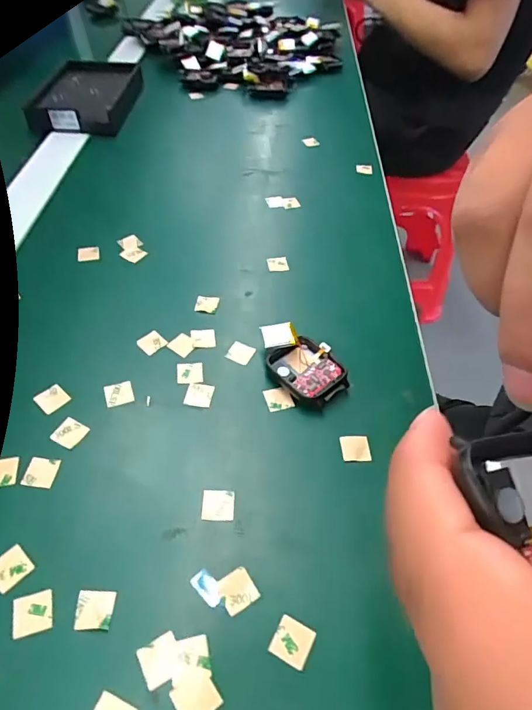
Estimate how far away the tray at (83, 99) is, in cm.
50.3
